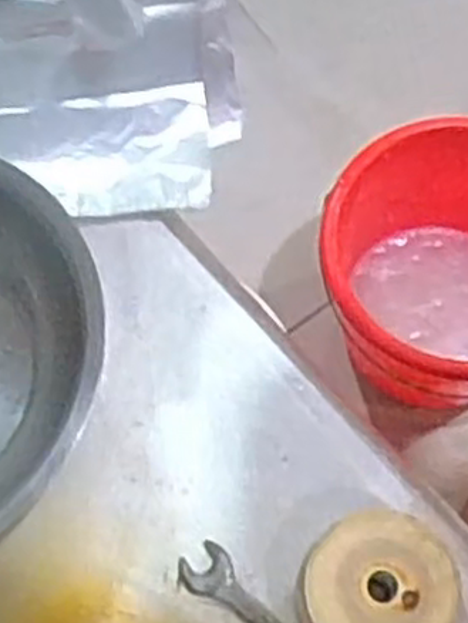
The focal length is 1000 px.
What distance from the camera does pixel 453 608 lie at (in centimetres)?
66.6

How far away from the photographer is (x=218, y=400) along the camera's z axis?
29.61 inches

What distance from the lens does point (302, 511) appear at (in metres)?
0.72

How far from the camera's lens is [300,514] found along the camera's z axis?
0.72 meters

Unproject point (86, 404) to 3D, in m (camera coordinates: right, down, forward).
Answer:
(-0.099, 0.062, 0.678)

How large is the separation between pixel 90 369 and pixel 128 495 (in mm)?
104

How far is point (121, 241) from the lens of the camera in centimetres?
78.7

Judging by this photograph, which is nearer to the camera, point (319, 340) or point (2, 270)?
point (2, 270)

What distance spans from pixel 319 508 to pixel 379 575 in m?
0.07

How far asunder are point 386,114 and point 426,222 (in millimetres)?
282

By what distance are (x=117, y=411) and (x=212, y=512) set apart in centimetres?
10.2

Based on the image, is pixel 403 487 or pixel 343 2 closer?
pixel 403 487

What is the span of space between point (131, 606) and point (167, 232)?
0.28 metres

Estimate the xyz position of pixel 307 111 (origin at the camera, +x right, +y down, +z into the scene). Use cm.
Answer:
(10.7, -28.8, 143.1)

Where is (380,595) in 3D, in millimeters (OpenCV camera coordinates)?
(98, 188, 676)

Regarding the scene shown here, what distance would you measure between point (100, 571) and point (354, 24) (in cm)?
102.5

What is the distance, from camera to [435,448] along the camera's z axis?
1.26 m

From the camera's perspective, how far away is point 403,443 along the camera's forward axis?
4.151ft

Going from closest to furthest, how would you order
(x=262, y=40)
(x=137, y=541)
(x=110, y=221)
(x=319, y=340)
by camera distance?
(x=137, y=541), (x=110, y=221), (x=319, y=340), (x=262, y=40)

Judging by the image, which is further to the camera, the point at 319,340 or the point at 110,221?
the point at 319,340

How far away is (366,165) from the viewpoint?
3.749 feet

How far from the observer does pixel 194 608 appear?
69.3cm

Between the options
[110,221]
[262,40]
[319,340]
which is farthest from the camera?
[262,40]
